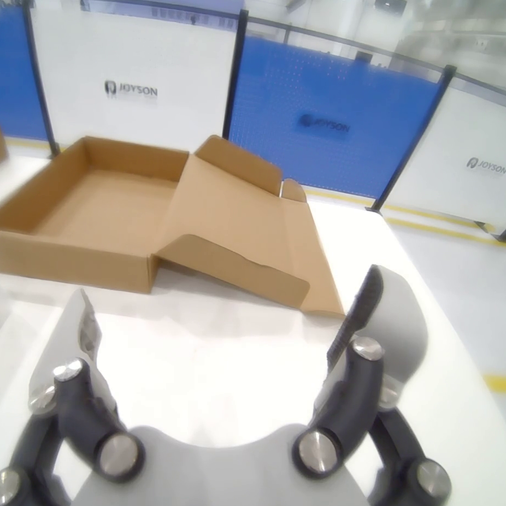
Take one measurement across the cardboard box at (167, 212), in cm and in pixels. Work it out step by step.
Physical size ~ 48.9 cm
Endpoints: (15, 194), (315, 231)
Apparent size = sqrt((315 - 15)**2 + (231 - 194)**2) = 302 px
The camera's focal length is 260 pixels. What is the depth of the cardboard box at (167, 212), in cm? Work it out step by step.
Depth = focal length * physical size / apparent size = 260 * 48.9 / 302 = 42.1 cm
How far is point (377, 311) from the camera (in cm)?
7.8
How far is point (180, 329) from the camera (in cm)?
31.5
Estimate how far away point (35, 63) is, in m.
1.875
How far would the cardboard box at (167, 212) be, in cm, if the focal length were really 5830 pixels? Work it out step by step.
Depth = focal length * physical size / apparent size = 5830 * 48.9 / 302 = 944.0 cm
